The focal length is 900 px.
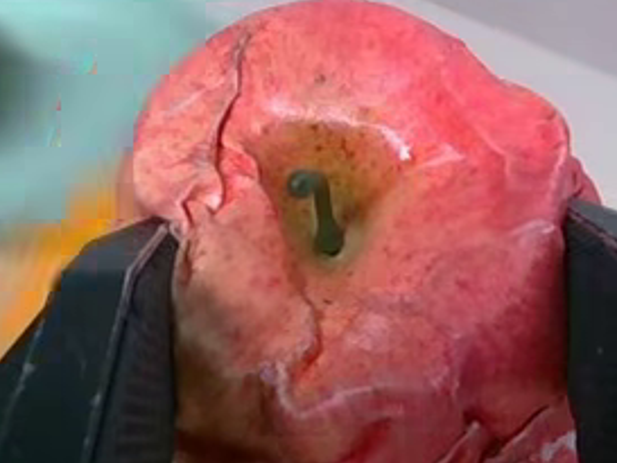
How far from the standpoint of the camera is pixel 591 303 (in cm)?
8.8

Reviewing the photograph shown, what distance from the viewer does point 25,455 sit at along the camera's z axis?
64 millimetres

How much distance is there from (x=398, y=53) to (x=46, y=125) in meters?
0.321

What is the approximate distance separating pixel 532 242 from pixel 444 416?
2.0cm

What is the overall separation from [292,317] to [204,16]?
388 mm

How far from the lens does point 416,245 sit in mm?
93

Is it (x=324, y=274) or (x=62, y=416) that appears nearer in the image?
(x=62, y=416)

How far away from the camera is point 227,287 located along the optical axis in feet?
0.296

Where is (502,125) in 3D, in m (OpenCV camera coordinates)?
(0.021, -0.012, 0.098)

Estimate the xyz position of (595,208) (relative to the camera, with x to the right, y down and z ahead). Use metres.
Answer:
(0.030, -0.002, 0.095)

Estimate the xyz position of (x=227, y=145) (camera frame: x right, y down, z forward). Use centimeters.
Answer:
(-0.9, -1.0, 9.8)

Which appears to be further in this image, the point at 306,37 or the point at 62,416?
the point at 306,37

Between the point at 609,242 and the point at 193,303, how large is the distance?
0.133 feet

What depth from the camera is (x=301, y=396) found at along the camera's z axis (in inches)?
3.42

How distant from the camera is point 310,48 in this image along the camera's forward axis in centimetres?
10.3

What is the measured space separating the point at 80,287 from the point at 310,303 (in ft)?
0.079

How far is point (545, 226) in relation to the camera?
0.309 ft

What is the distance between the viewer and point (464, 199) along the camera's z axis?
9.4cm

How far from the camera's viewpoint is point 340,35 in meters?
0.103
